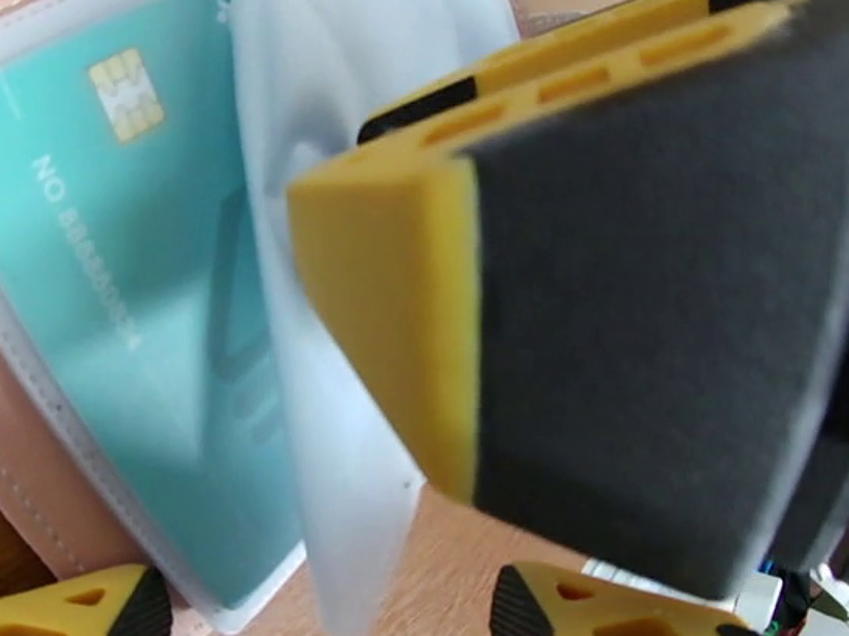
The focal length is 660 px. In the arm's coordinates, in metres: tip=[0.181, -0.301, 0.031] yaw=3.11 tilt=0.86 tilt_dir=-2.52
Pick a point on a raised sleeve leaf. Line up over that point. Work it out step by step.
Raised sleeve leaf: pixel (345, 520)
Where the gripper would land: (276, 547)
Offset right in the picture ≈ 0.014 m
Offset up in the picture ≈ 0.002 m
Picture right, in the arm's axes = (cos(yaw), sin(yaw)) = (cos(3.11), sin(3.11)) = (-1.000, 0.032)
Picture up, in the arm's axes = (-sin(yaw), cos(yaw)) = (-0.032, -1.000)
Move = offset right × picture right + offset up × picture up = 0.014 × (-1.000, 0.032) + 0.002 × (-0.032, -1.000) = (-0.014, -0.002) m
New position = tip + move = (0.181, -0.301) + (-0.014, -0.002) = (0.167, -0.303) m
Length of the move = √((-0.014)² + (-0.002)²) = 0.014 m
Already lined up (within 0.02 m)? 0.014 < 0.02, so yes
